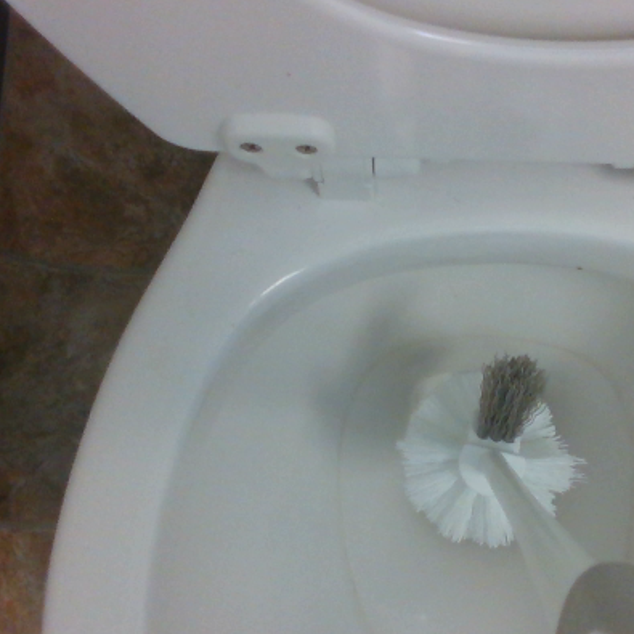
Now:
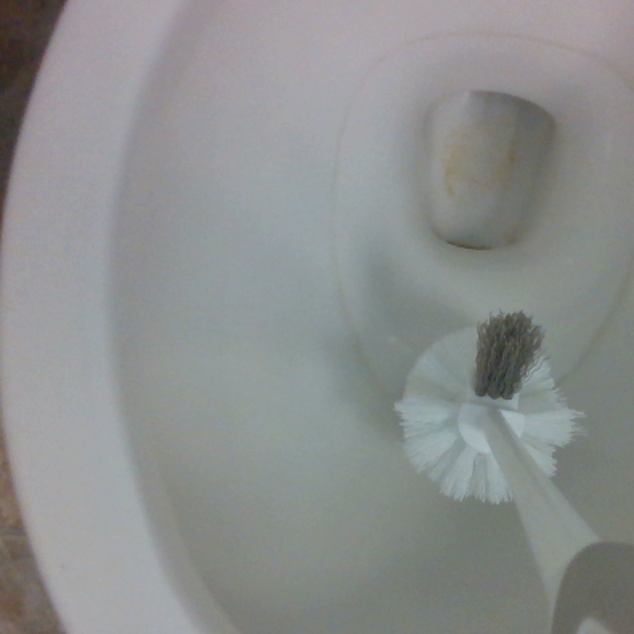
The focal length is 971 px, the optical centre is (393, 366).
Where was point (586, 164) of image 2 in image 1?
[574, 430]
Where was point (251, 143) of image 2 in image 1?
[263, 478]
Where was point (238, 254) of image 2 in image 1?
[258, 585]
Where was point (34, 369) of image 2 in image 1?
out of view
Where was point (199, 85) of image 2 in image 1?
[216, 458]
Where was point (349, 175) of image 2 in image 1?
[353, 472]
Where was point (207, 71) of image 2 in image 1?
[222, 443]
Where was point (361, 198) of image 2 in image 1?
[367, 489]
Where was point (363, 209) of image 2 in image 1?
[369, 499]
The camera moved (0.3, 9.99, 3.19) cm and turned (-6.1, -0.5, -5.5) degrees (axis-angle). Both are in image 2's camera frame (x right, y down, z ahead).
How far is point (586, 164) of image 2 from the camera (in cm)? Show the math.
Match in image 1: (574, 430)
Lens distortion: small
Corrected for the turn = (574, 430) rotated by (6.1, 0.5, 5.5) degrees = (580, 344)
Shift in y = 344 − 164 = 180 px
Pixels from centre = 344 − 366 = -22 px
Depth = (focal length × move down − pixels from centre × move ahead) ÷ shift = (971 × 9.99 − (-22) × 3.19) ÷ 180 = (9700.29 − (-70.18)) ÷ 180 = 9770.47 ÷ 180 = 54.3 cm
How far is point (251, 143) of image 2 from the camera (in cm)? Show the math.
Match in image 1: (263, 478)
Lens distortion: small
Corrected for the turn = (263, 478) rotated by (6.1, 0.5, 5.5) degrees = (267, 362)
Shift in y = 362 − 143 = 219 px
Pixels from centre = 362 − 366 = -4 px
Depth = (focal length × move down − pixels from centre × move ahead) ÷ shift = (971 × 9.99 − (-4) × 3.19) ÷ 219 = (9700.29 − (-12.76)) ÷ 219 = 9713.05 ÷ 219 = 44.4 cm
